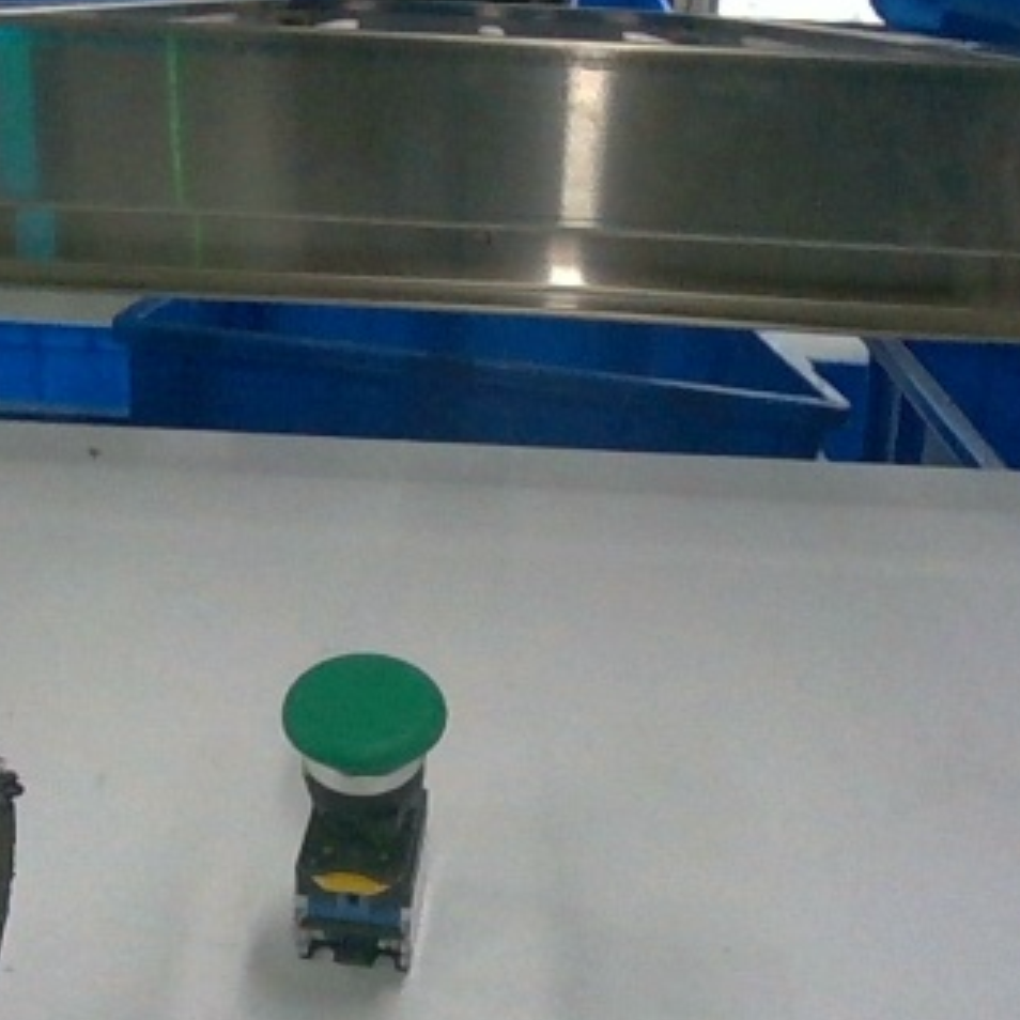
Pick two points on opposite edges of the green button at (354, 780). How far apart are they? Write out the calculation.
Physical span ≈ 8.0 cm
Edges: (331, 957), (372, 655)
Span in the image = √((372 - 331)² + (957 - 655)²) = 305 px
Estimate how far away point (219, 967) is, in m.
0.325
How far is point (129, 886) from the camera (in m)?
0.346
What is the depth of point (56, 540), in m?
0.490
